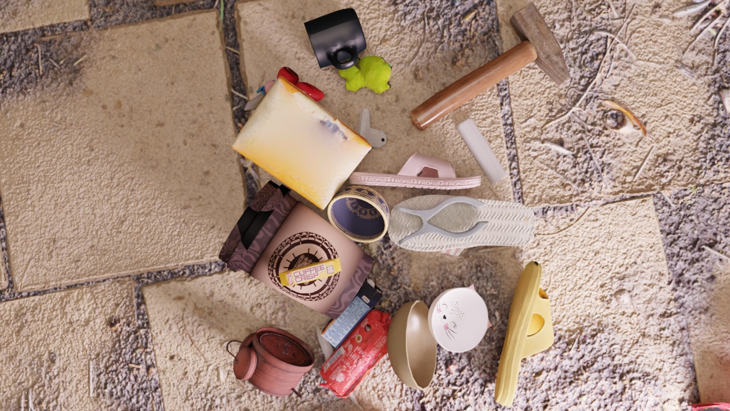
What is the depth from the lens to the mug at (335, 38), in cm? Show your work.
Opposite edges: (328, 13), (348, 68)
True span parallel to the image plane ≈ 10.5 cm
Apparent span = √((348 − 328)² + (68 − 13)²) = 59 px
Focal length ≈ 520 px
Depth = focal length × true span ÷ apparent span = 520 × 10.5 ÷ 59 = 92.5 cm
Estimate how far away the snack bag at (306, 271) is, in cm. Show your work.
Opposite edges: (280, 280), (340, 265)
True span parallel to the image plane ≈ 10.0 cm
Apparent span = √((340 − 280)² + (280 − 265)²) = 62 px
Depth = focal length × true span ÷ apparent span = 520 × 10.0 ÷ 62 = 83.9 cm
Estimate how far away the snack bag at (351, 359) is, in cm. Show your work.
Opposite edges: (389, 314), (324, 387)
True span parallel to the image plane ≈ 17.7 cm
Apparent span = √((389 − 324)² + (387 − 314)²) = 98 px
Depth = focal length × true span ÷ apparent span = 520 × 17.7 ÷ 98 = 93.9 cm
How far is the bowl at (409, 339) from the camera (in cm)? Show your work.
Opposite edges: (403, 304), (422, 389)
True span parallel to the image plane ≈ 15.4 cm
Apparent span = √((422 − 403)² + (389 − 304)²) = 87 px
Depth = focal length × true span ÷ apparent span = 520 × 15.4 ÷ 87 = 92.0 cm
